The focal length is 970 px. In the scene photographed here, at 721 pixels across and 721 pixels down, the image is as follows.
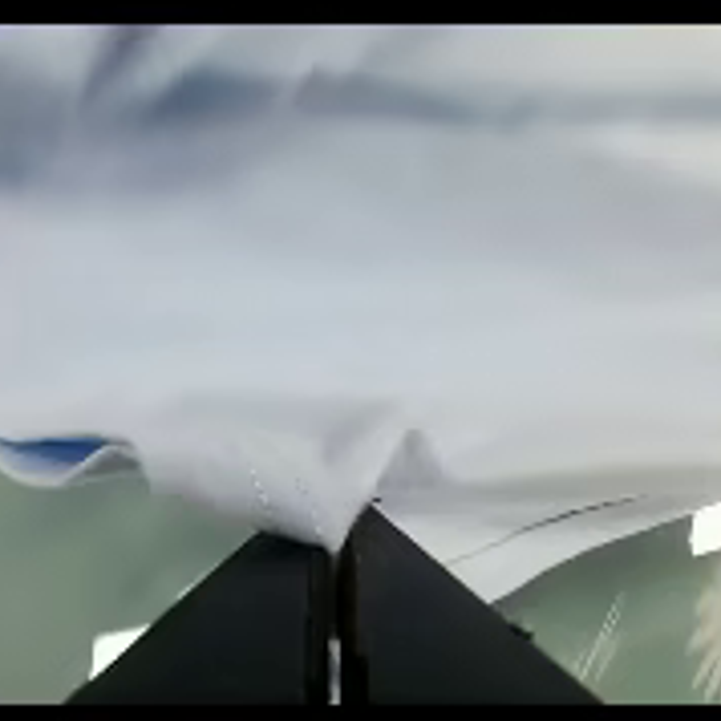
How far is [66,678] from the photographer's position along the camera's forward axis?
265 millimetres

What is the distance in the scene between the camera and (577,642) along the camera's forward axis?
1.387 ft

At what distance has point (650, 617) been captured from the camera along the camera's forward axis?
1.499 feet

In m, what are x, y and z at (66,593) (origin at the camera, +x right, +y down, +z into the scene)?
(-0.078, 0.062, 0.257)

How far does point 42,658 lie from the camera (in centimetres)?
25.8

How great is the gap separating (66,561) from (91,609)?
0.018 m

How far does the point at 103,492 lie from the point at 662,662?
0.327 meters

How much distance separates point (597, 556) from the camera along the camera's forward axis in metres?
0.416

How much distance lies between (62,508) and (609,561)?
0.259 meters

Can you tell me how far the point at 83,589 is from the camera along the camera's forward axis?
10.24 inches

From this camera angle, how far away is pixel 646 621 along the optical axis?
45.6 cm

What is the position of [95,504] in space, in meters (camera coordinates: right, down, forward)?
(-0.070, 0.038, 0.255)

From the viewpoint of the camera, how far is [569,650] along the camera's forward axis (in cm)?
42.1

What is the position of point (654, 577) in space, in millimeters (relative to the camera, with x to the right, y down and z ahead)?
(136, 100, 450)

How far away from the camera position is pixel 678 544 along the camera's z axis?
45.6 centimetres
